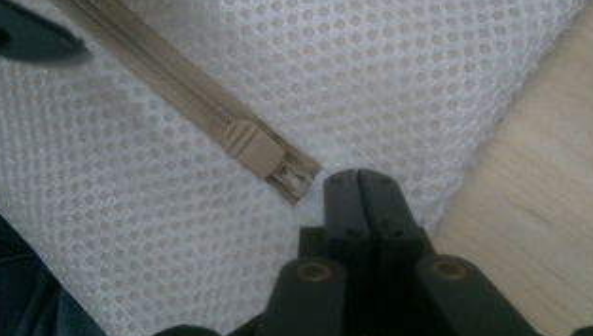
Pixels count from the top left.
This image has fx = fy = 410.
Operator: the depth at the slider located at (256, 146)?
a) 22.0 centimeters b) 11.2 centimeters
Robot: b
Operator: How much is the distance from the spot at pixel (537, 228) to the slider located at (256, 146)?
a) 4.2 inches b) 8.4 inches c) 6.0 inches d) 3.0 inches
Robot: d
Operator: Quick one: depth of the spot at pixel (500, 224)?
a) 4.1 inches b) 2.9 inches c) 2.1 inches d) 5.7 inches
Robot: a
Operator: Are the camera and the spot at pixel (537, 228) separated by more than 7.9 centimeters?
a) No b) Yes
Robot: b
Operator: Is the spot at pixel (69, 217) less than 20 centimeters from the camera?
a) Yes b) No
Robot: a
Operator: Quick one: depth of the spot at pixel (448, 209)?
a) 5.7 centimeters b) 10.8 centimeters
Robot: b
